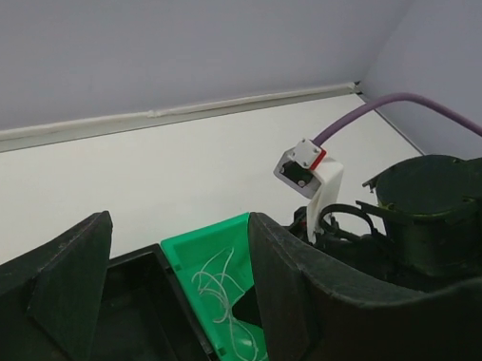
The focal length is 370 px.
distance from fingertips to the green plastic bin at (220, 244)? Tell me briefly.
Answer: Close to 297 millimeters.
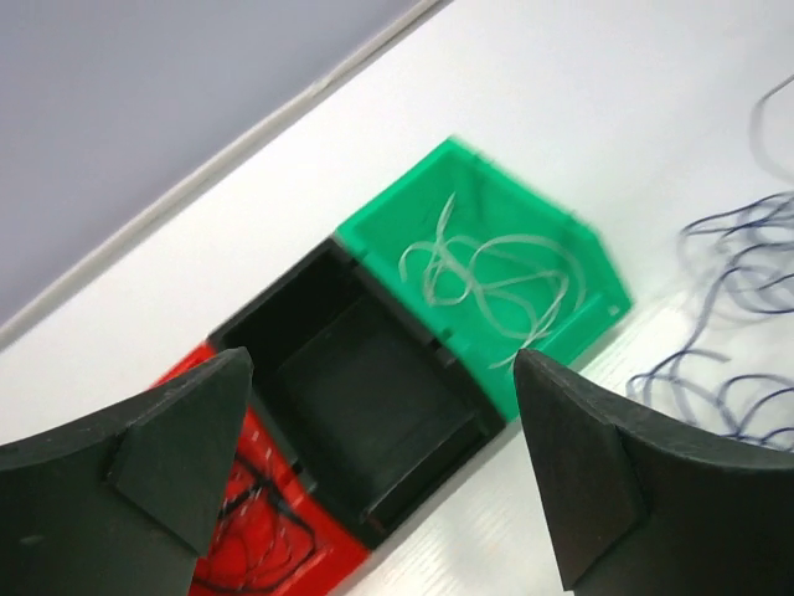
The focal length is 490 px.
distance from fingertips to the green plastic bin at (494, 205)? Tell me briefly.
Answer: Close to 249 millimeters.
